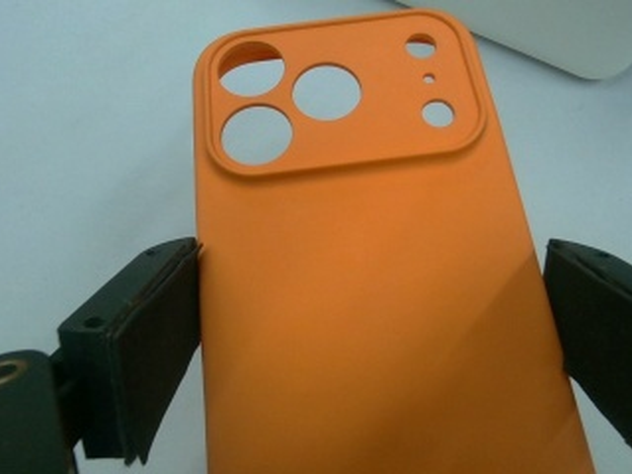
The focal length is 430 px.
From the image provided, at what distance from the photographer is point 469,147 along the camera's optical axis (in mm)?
87

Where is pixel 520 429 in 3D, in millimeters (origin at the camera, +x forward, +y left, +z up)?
(72, -35, -33)

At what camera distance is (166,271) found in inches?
3.02

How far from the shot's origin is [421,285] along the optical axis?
0.262 feet

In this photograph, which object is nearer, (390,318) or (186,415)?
(390,318)

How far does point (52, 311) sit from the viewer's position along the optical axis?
167 millimetres

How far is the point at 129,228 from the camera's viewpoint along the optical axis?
0.184 meters

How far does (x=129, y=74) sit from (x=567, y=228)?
0.228 meters

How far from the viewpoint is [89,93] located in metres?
0.220

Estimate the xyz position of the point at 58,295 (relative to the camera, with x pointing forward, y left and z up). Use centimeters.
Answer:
(17.0, 10.2, -2.3)

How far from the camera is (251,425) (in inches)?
2.93

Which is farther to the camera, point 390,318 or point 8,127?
point 8,127

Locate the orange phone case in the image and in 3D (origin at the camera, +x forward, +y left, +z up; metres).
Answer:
(360,287), at (0.080, -0.008, -0.009)

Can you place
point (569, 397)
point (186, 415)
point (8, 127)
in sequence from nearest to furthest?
1. point (569, 397)
2. point (186, 415)
3. point (8, 127)

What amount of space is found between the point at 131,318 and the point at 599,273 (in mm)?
76

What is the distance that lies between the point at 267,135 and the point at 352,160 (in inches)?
5.04

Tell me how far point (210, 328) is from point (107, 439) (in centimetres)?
2.4

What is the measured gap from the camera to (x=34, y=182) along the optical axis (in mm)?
195
